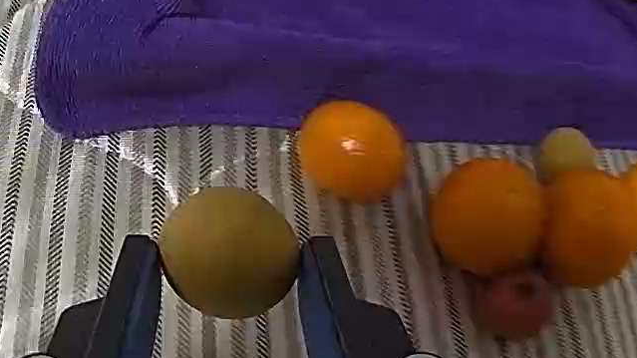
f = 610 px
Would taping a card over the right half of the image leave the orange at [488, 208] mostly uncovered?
no
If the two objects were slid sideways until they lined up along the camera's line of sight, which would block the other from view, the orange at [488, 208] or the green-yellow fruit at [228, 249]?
the green-yellow fruit
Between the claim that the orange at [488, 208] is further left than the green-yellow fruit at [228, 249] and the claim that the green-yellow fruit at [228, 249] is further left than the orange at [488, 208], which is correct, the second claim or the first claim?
the second claim
